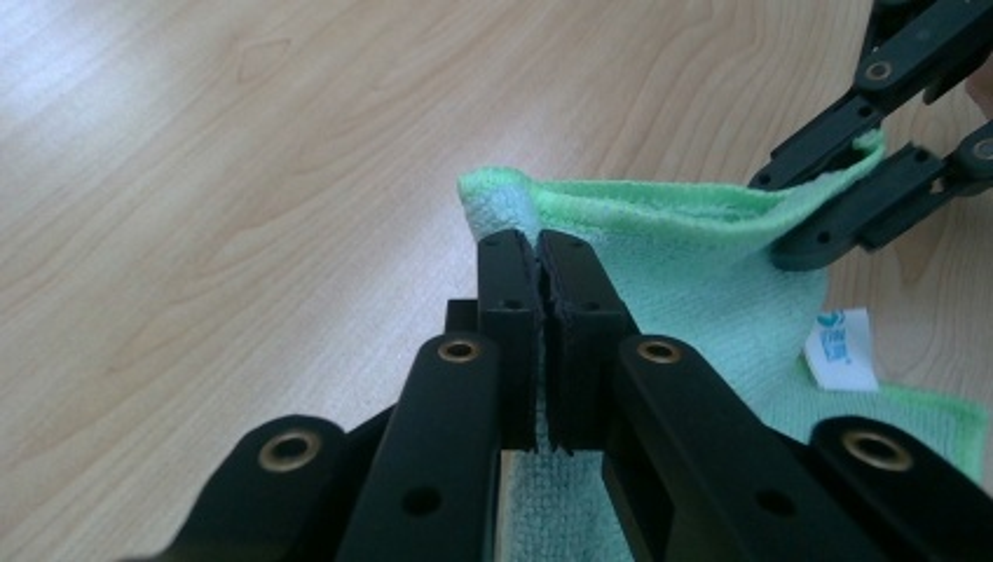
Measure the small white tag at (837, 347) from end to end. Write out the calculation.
Actual size ≈ 2.8 cm
Endpoints: (833, 313), (843, 389)
Size in pixels = √((843 - 833)² + (389 - 313)²) = 77 px
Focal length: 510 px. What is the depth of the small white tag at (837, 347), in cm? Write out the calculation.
Distance from the camera = focal length × actual size / size in pixels = 510 × 2.8 / 77 = 18.5 cm
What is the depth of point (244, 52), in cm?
22.4
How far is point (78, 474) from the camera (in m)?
0.15
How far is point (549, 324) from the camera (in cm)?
9.0
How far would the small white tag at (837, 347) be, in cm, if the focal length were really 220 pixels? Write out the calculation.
Distance from the camera = focal length × actual size / size in pixels = 220 × 2.8 / 77 = 8.0 cm
